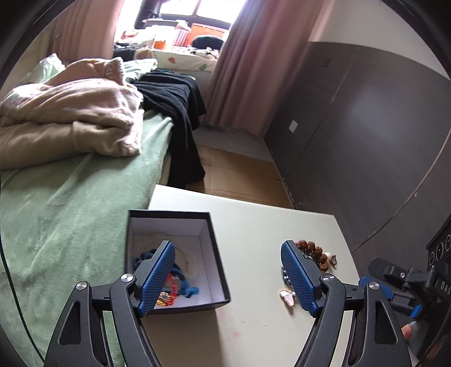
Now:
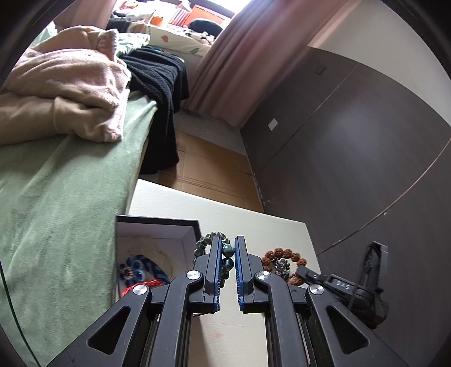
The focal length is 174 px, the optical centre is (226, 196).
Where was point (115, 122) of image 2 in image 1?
[132, 138]
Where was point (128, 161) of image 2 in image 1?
[147, 170]
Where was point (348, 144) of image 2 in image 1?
[367, 130]
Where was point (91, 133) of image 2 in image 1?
[110, 149]
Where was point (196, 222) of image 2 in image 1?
[208, 213]
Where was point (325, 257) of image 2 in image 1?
[361, 251]
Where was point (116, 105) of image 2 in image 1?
[131, 123]
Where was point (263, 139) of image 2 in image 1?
[286, 143]
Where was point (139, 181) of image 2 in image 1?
[157, 186]
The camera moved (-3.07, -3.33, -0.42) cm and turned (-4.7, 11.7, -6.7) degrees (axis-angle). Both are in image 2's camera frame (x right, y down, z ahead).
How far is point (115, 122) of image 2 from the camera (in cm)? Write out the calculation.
Same point in image 1: (132, 138)
Lens distortion: too large to triangulate
Estimated depth ≈ 28.2 cm
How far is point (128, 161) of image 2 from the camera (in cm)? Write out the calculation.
Same point in image 1: (147, 170)
Lens distortion: too large to triangulate
Estimated depth ≈ 29.0 cm
